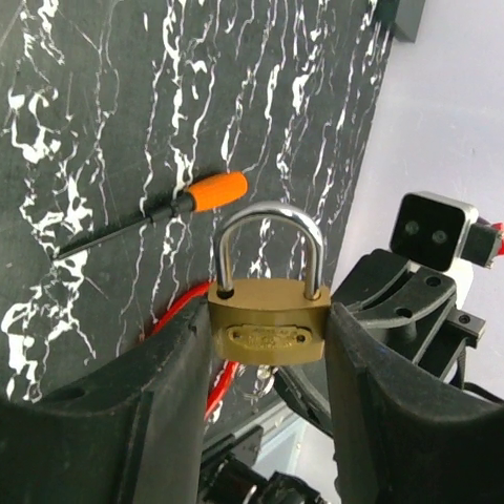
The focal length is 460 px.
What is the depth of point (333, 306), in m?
0.133
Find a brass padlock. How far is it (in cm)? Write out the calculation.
Location: (269, 312)
Edges: (212, 283), (321, 283)
Span in the image = 321 - 212 = 109 px
True span ≈ 3.2 cm
Depth = focal length · true span / span in the image = 460 · 3.2 / 109 = 13.5 cm
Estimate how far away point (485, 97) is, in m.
0.646
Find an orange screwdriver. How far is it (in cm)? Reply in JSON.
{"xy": [219, 189], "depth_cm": 39.7}
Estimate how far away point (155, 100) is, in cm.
33.6
